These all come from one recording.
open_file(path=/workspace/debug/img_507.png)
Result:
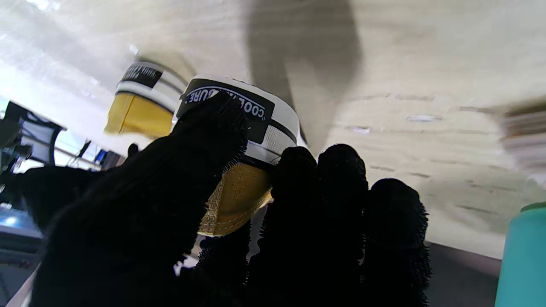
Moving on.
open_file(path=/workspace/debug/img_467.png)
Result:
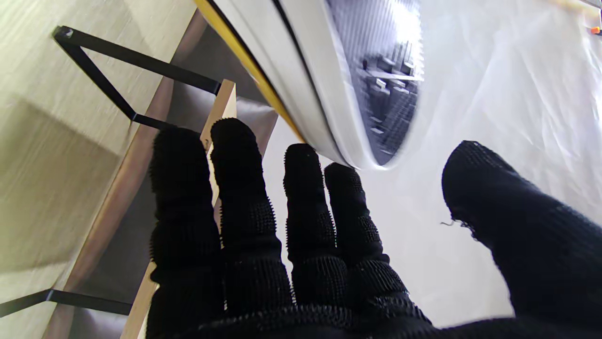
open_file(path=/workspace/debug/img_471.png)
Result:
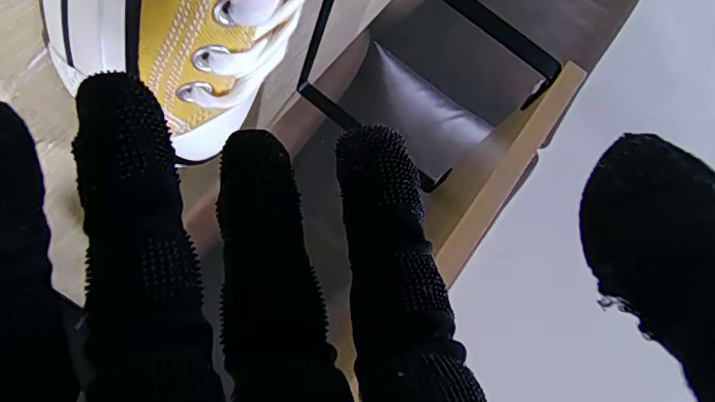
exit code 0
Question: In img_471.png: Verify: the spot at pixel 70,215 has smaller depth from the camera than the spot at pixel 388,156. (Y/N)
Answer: N.

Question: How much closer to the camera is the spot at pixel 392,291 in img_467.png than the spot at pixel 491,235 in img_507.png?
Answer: 0.197 m.

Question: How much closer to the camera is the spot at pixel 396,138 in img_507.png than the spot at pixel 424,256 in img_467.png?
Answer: 0.350 m.

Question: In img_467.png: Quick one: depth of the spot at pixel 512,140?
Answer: 0.649 m.

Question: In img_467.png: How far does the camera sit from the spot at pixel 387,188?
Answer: 0.528 m.

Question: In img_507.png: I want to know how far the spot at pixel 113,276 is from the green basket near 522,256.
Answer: 0.276 m.

